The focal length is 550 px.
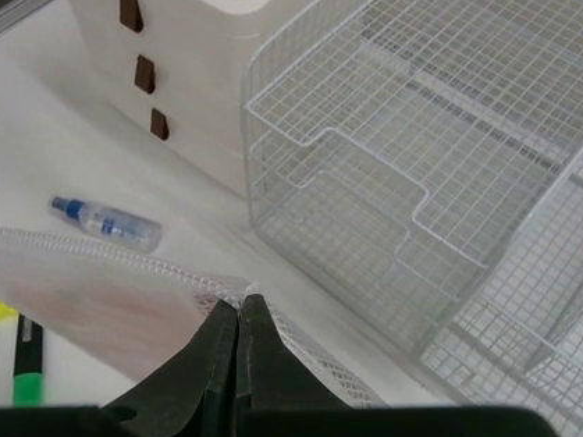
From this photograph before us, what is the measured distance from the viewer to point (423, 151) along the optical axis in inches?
26.18

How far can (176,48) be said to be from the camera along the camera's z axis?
1.614 feet

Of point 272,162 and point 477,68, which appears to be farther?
point 477,68

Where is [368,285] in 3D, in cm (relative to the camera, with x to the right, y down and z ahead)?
(7.9, 7.1, 57.8)

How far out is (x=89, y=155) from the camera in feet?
2.157

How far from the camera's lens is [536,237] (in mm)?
609

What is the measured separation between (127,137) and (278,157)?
230 mm

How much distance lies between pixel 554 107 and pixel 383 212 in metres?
0.230

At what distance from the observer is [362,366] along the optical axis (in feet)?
1.750

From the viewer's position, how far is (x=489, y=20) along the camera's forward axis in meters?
0.606

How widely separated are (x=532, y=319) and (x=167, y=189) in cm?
41.5

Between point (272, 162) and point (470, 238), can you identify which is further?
point (470, 238)

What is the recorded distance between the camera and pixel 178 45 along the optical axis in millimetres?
487

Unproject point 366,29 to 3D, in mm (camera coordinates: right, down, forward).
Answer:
(71, -180, 537)

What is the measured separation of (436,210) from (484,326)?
0.454 ft

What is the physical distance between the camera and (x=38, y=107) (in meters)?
0.694

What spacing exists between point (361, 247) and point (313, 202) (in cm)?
7.5

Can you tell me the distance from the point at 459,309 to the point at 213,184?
0.303 m

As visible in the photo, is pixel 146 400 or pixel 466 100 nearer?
pixel 146 400

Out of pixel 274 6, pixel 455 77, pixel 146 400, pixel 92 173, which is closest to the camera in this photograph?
pixel 146 400

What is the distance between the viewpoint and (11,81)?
0.718 m

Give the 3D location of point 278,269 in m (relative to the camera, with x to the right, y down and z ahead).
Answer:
(-0.014, 0.054, 0.586)

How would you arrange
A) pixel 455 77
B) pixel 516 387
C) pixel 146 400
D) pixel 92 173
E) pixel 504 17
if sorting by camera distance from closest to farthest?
pixel 146 400, pixel 516 387, pixel 504 17, pixel 92 173, pixel 455 77
